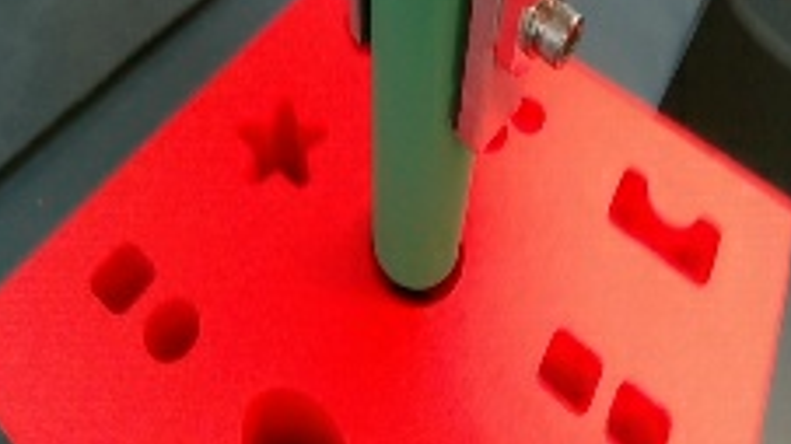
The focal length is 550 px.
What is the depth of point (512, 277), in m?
0.201
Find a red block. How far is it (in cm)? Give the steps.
Position in the image: (572, 428)
Edge pixels: (39, 250), (769, 385)
Size in pixels = √((769 - 39)² + (385 - 250)²) = 742 px
Physical size ≈ 25.7 cm
Depth = focal length · physical size / size in pixels = 550 · 25.7 / 742 = 19.0 cm
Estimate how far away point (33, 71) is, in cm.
27.0
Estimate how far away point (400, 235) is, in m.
0.172
